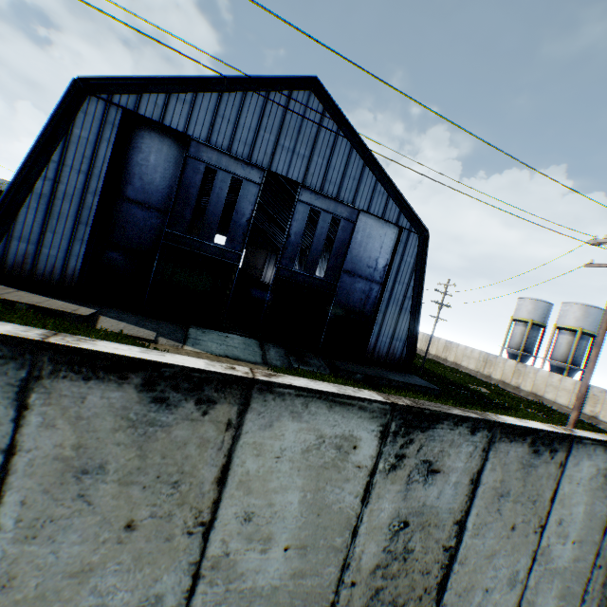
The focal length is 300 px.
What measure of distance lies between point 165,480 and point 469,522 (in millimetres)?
2900

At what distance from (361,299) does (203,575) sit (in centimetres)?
2091

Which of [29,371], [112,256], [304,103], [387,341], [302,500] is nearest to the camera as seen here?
[29,371]

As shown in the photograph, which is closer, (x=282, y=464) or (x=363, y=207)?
(x=282, y=464)

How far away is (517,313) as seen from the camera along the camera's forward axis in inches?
1706

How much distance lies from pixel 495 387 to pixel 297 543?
122 feet

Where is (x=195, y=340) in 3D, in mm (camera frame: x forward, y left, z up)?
(16641, 5902, -2054)

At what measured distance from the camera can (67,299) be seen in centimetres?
1595

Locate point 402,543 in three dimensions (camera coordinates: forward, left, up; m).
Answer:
(2.74, -0.90, -2.17)

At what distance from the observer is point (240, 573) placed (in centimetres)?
226

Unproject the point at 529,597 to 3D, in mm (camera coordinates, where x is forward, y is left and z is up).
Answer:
(3479, -2593, -3375)

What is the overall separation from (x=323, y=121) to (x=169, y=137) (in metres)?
9.64

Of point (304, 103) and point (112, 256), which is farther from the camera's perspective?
point (304, 103)

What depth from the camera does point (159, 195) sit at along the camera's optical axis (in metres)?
17.8

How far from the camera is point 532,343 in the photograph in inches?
1661

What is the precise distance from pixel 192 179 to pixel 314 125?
8625 millimetres

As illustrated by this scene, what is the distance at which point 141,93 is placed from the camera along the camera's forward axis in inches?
645

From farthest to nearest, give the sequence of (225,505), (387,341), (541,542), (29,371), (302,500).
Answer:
(387,341)
(541,542)
(302,500)
(225,505)
(29,371)

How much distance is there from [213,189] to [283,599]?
18856mm

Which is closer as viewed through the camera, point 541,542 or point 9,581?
point 9,581

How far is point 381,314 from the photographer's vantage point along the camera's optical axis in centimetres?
2308

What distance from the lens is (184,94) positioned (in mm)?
17109

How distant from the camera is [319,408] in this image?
2.30 m
